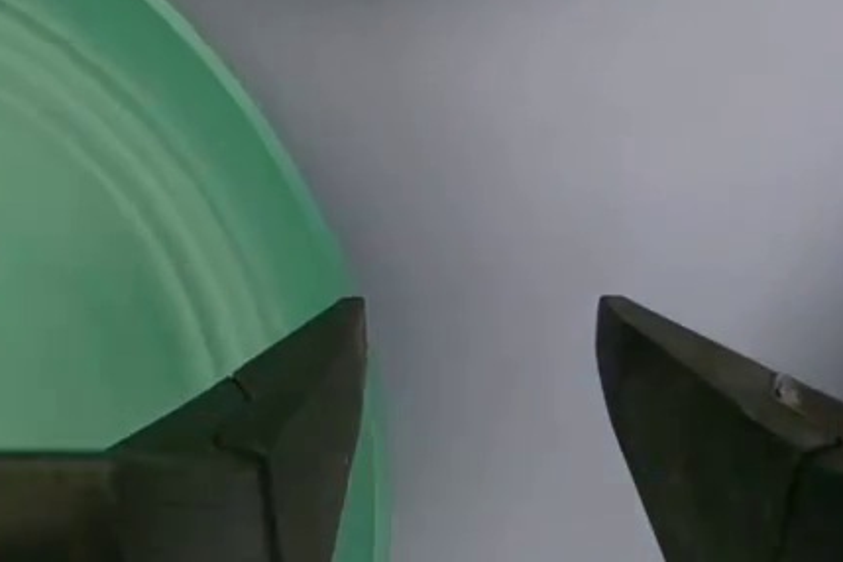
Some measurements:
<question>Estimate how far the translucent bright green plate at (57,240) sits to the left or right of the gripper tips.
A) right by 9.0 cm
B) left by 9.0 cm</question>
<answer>B</answer>
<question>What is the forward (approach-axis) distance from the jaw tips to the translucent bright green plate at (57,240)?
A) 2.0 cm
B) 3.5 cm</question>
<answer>B</answer>
